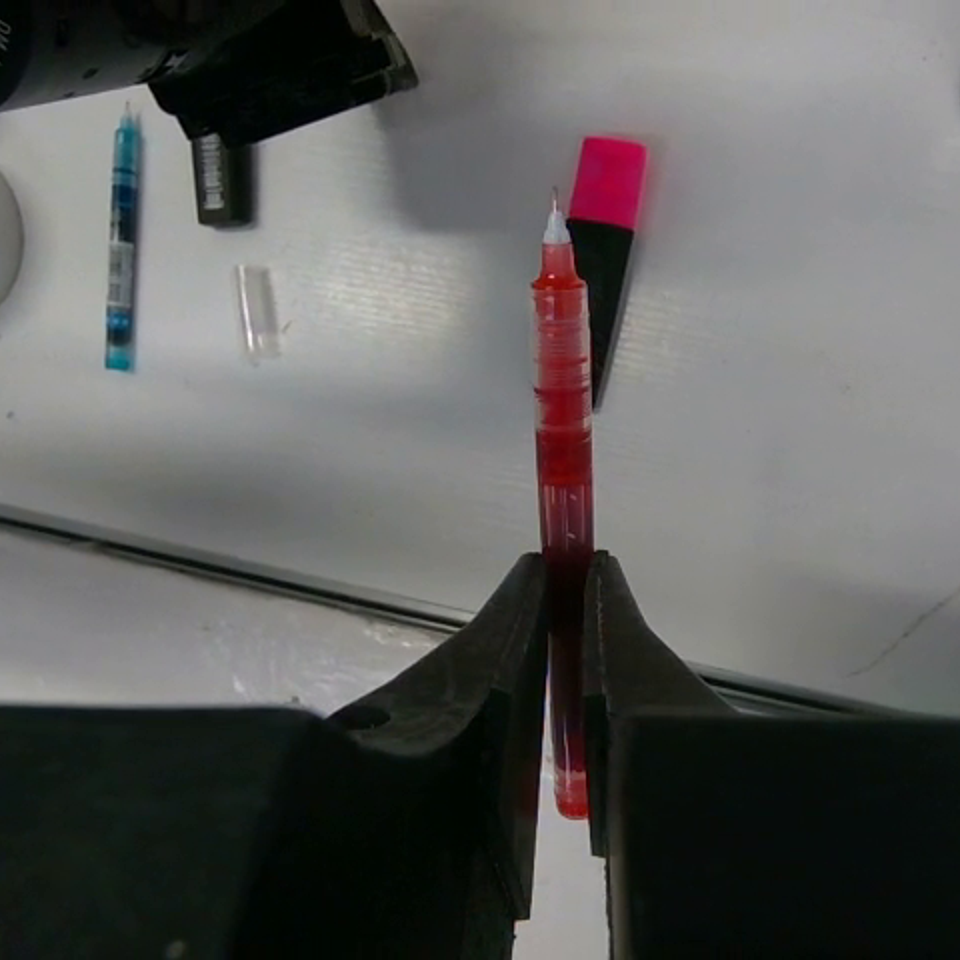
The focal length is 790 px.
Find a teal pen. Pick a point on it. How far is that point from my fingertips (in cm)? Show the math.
Where the fingertips would meet: pixel (568, 575), depth ≈ 14.9 cm
Teal pen: pixel (123, 281), depth ≈ 36.3 cm
Forward = object depth − fingertip depth = 36.3 − 14.9 = 21.4 cm
Right of the fingertips ≈ -21.7 cm
Down from the fingertips ≈ -10.9 cm
Straight-line distance = √(forward² + right² + down²) = √(21.4² + (-21.7)² + (-10.9)²) = 32.4 cm
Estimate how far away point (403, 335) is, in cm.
33.9
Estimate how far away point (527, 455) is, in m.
0.33
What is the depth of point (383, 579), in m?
0.35
